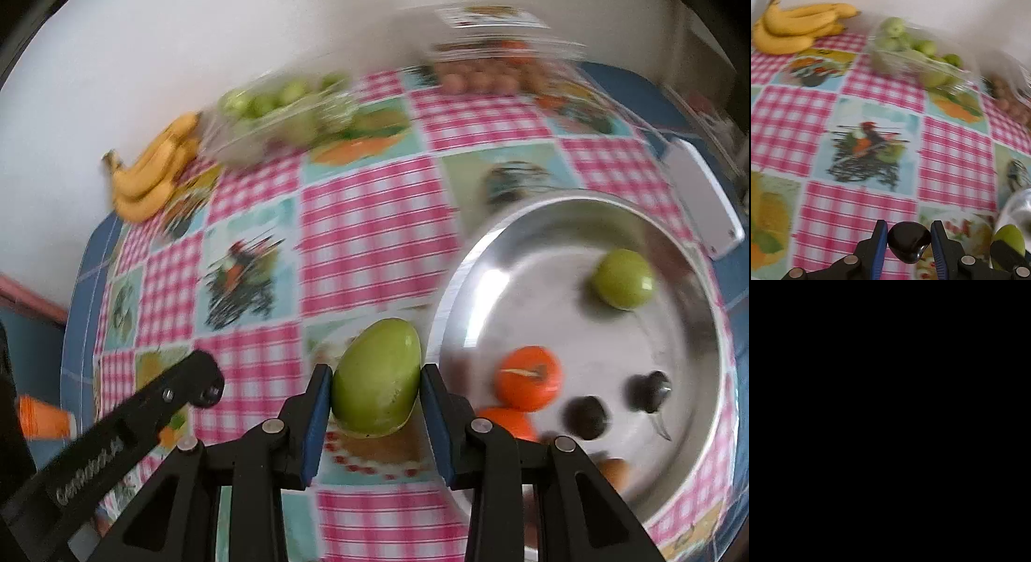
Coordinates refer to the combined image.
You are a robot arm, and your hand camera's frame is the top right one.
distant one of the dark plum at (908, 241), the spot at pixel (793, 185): spot at pixel (793, 185)
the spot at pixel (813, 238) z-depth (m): 0.15
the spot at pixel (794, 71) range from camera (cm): 26
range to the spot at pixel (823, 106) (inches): 9
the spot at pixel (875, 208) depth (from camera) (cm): 18
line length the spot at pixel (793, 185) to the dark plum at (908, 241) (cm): 14
